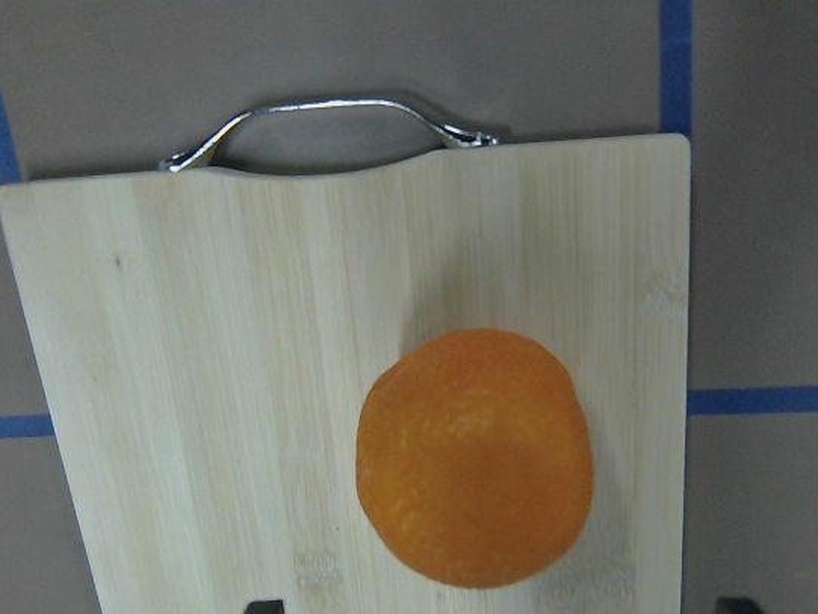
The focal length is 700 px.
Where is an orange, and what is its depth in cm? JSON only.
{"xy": [477, 458], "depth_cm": 18.2}
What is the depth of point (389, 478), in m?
0.19
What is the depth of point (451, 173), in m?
0.23
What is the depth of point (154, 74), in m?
0.24
